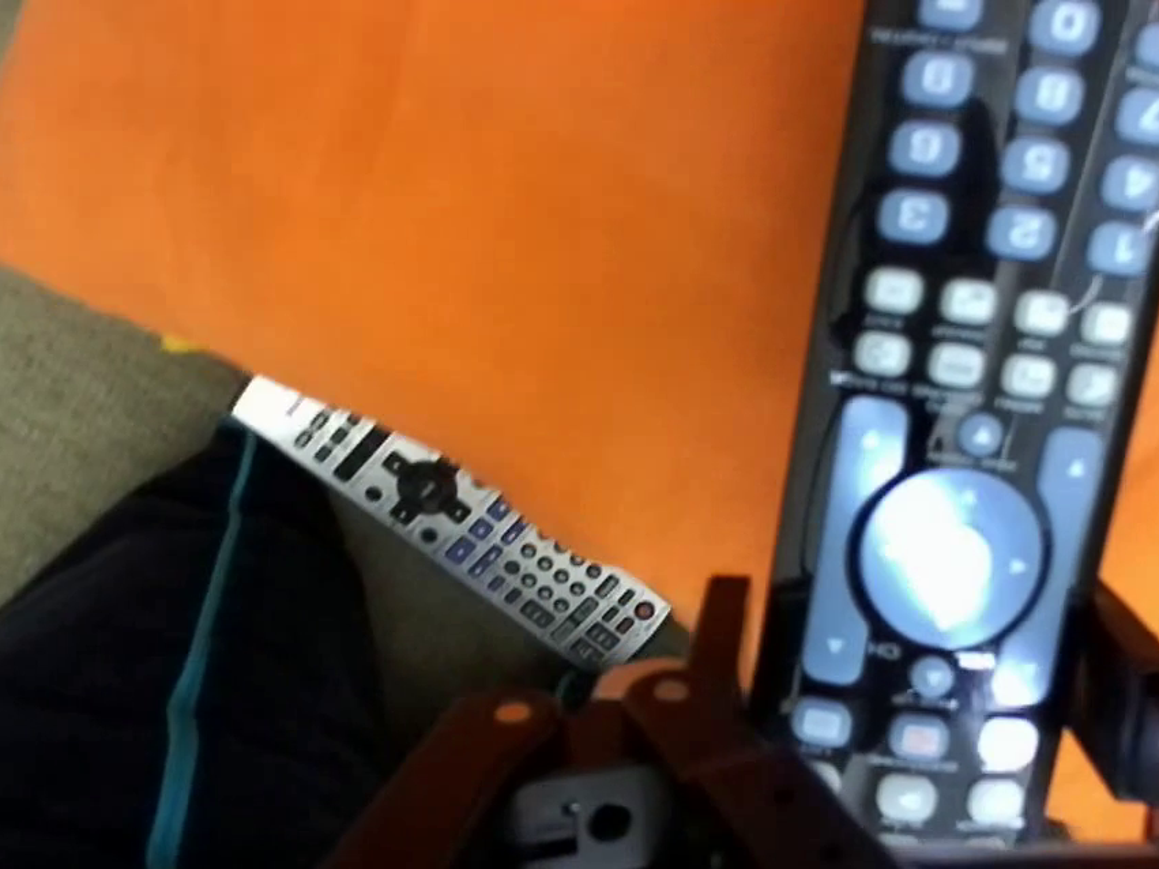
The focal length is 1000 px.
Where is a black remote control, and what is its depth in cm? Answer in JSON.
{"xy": [963, 409], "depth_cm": 13.1}
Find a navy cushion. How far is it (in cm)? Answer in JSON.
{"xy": [98, 654], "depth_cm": 30.6}
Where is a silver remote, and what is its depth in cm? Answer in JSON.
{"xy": [452, 525], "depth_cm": 39.8}
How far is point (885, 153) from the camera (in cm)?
12.6
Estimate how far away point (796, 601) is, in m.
0.14
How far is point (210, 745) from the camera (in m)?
0.29
